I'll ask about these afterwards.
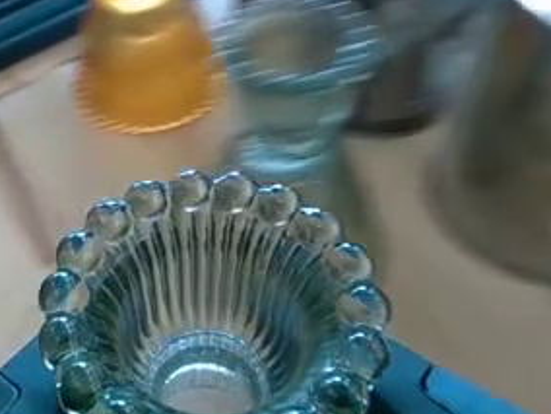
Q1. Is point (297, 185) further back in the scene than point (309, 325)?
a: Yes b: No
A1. a: Yes

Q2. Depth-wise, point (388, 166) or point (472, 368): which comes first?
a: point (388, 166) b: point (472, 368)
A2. b: point (472, 368)

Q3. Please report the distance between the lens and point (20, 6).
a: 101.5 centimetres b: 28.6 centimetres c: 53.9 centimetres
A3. c: 53.9 centimetres

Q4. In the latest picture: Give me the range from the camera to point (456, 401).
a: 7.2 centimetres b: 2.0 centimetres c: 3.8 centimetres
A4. a: 7.2 centimetres

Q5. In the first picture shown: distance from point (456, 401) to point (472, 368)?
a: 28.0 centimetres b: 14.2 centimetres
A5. b: 14.2 centimetres

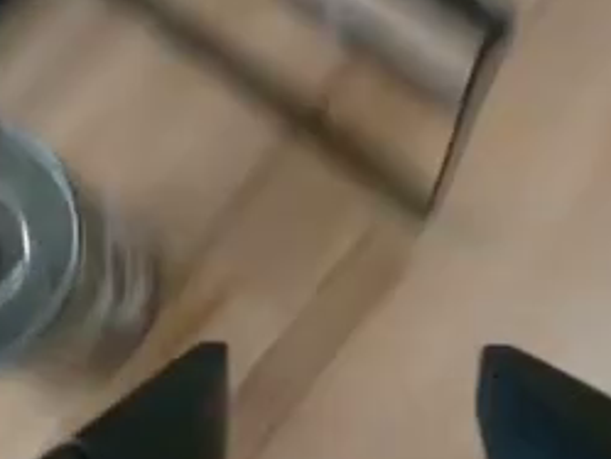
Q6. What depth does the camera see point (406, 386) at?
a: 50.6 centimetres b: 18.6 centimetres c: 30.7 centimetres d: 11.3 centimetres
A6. c: 30.7 centimetres

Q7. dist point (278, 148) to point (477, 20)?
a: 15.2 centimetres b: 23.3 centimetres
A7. a: 15.2 centimetres

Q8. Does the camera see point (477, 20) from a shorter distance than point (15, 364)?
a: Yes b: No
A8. a: Yes

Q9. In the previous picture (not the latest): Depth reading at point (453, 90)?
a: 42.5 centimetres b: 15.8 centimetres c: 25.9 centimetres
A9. c: 25.9 centimetres

